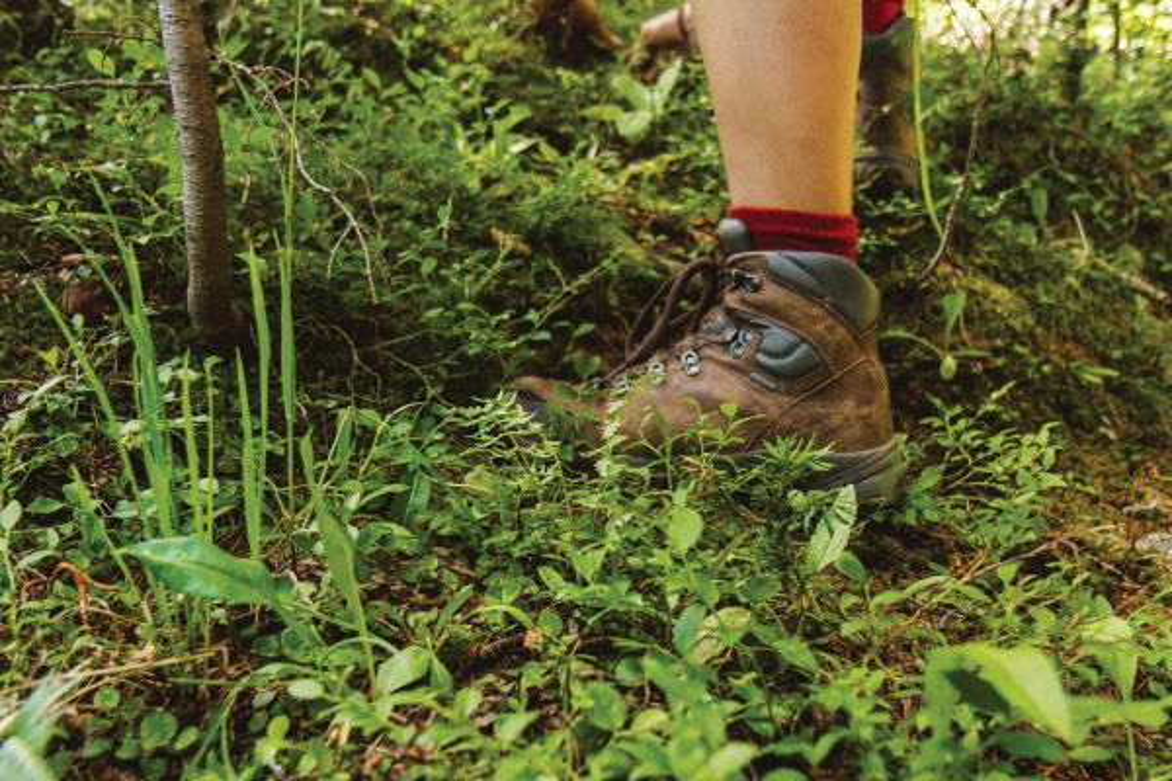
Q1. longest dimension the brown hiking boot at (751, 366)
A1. Roughly 11 inches.

